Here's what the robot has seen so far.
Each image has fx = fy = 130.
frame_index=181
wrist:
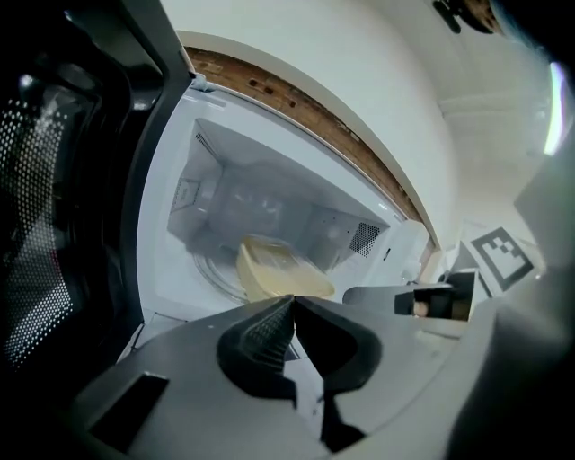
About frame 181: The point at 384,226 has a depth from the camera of 19.7cm.
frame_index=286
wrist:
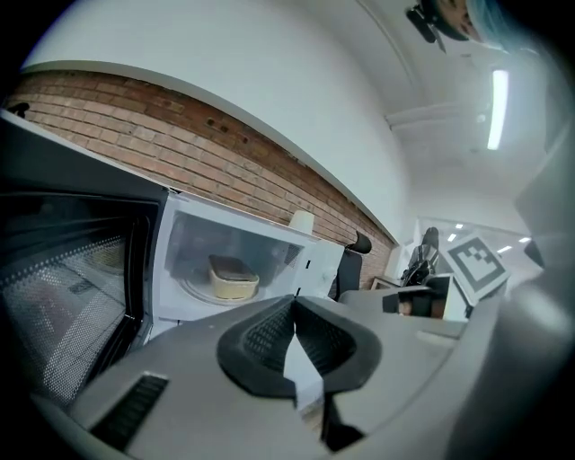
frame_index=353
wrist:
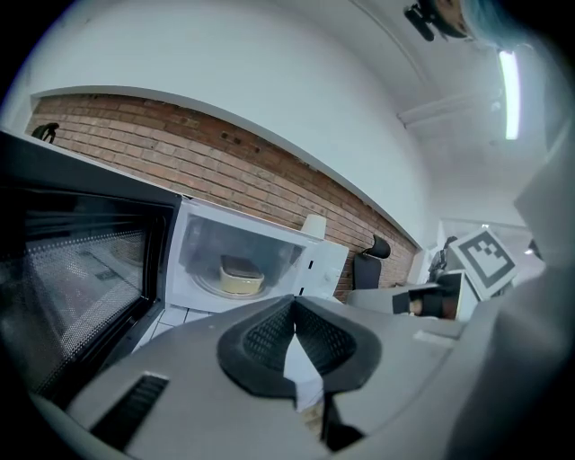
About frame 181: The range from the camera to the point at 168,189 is 9.0cm.
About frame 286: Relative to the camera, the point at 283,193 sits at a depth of 78.4cm.
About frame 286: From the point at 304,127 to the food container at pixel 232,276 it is 76.9cm.
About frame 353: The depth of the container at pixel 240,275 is 32.3cm.
